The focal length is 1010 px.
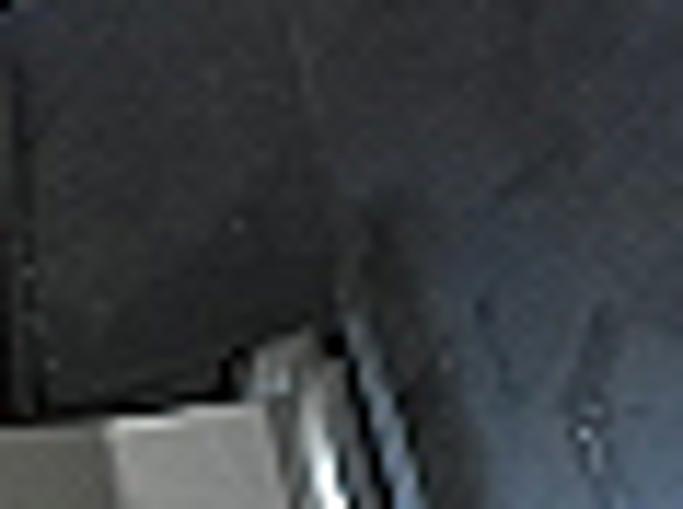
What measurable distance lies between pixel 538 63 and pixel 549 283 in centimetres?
9.4

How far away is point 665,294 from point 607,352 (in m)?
0.031

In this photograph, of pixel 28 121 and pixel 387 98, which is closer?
pixel 387 98

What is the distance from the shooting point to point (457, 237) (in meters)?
0.420

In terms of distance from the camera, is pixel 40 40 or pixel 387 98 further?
pixel 40 40

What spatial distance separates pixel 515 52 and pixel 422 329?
12.3 centimetres

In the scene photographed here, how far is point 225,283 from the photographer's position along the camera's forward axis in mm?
471

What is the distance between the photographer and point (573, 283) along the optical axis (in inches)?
15.76

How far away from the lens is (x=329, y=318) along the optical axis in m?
0.449

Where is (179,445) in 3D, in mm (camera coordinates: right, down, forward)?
(-45, 54, 280)

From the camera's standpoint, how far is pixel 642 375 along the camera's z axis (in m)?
0.383

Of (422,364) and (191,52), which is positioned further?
(191,52)

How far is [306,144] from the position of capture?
0.476m

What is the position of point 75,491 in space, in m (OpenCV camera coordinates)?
(-0.063, 0.057, 0.237)

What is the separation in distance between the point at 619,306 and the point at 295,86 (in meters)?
0.188

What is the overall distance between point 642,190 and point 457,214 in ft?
0.245

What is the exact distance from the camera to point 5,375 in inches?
18.86

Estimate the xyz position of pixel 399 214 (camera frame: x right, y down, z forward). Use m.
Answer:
(0.025, -0.017, 0.432)

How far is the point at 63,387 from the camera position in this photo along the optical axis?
0.483 metres

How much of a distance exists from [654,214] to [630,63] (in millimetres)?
63

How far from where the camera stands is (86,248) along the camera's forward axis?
0.500 meters
